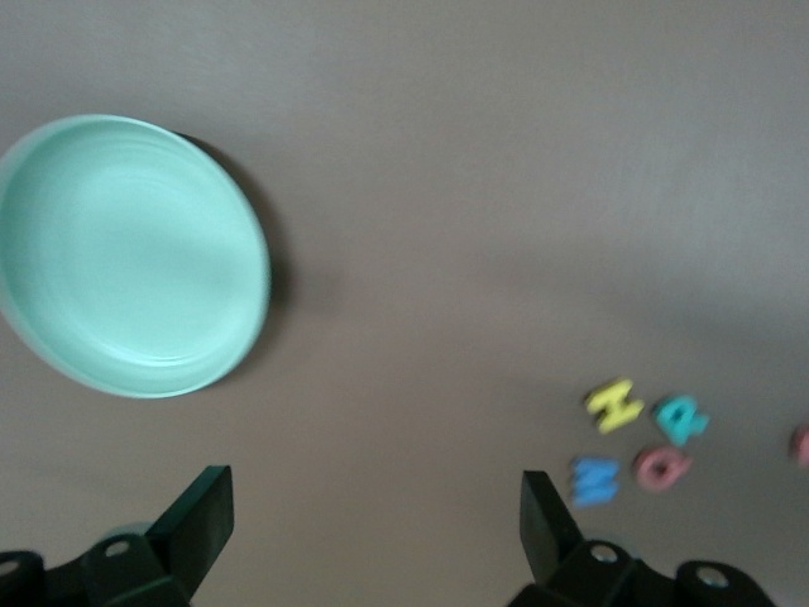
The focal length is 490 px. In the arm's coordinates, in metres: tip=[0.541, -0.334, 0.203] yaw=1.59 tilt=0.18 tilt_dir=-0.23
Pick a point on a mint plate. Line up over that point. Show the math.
Mint plate: at (125, 253)
Going straight down, the gripper lands at: (406, 320)
Gap right in the image ≈ -0.206 m
Gap up in the image ≈ 0.055 m
Image right, in the arm's axes = (cos(yaw), sin(yaw)) = (cos(1.59), sin(1.59)) = (-0.019, 1.000)
Image up, in the arm's axes = (-sin(yaw), cos(yaw)) = (-1.000, -0.019)
Move = gap right × image right + gap up × image up = -0.206 × (-0.019, 1.000) + 0.055 × (-1.000, -0.019) = (-0.051, -0.207) m
New position = tip + move = (0.541, -0.334) + (-0.051, -0.207) = (0.490, -0.541) m
Distance to move = √((-0.051)² + (-0.207)²) = 0.213 m
Already lined up (within 0.02 m)? 0.213 ≥ 0.02, so no
